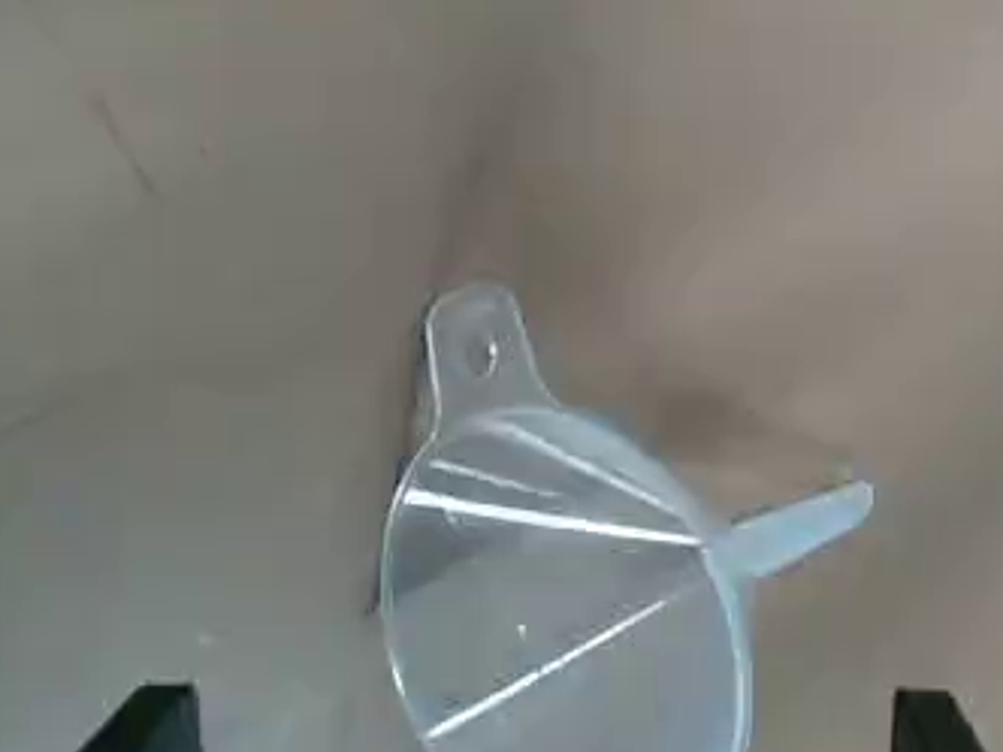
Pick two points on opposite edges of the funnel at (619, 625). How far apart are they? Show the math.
Physical span ~ 7.9 cm
Opposite edges: (391, 512), (751, 691)
Span in the image = sqrt((751 - 391)**2 + (691 - 512)**2) = 402 px
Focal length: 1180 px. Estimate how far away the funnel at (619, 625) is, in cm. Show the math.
Distance from the camera = focal length * physical span / span in the image = 1180 * 7.9 / 402 = 23.2 cm
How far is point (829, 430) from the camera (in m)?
0.30
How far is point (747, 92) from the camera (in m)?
0.25
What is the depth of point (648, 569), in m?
0.24
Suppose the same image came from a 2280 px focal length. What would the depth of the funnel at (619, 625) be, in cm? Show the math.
Distance from the camera = focal length * physical span / span in the image = 2280 * 7.9 / 402 = 44.8 cm
